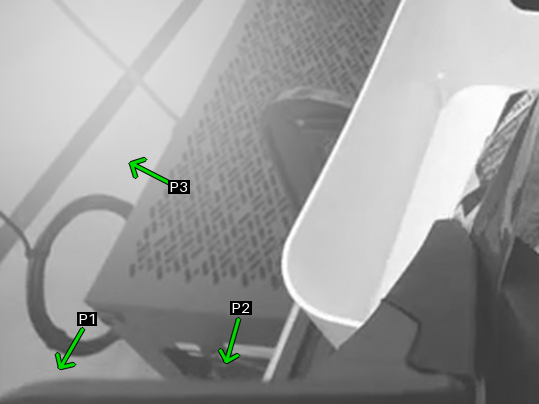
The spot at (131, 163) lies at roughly 164 cm from the camera.
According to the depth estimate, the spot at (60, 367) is 134 cm from the camera.
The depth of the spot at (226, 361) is 72 cm.
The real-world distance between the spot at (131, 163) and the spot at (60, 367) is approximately 51 cm.
